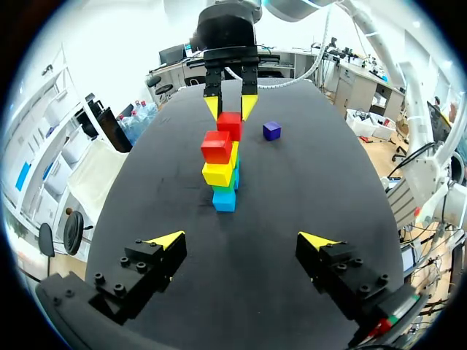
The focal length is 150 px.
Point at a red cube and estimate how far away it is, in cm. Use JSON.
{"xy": [216, 146], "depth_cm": 17.4}
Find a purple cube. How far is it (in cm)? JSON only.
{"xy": [271, 129], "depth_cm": 32.3}
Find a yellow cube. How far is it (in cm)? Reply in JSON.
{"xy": [217, 174], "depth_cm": 18.8}
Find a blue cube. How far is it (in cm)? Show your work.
Position in the image: (222, 200)
Endpoints: (212, 201), (235, 201)
Size in the image = 235 - 212 = 23 px
Actual size ≈ 3.5 cm
Depth = focal length * actual size / size in the image = 150 * 3.5 / 23 = 22.8 cm
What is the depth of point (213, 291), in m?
0.173
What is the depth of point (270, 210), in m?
0.244
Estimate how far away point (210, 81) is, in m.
0.184
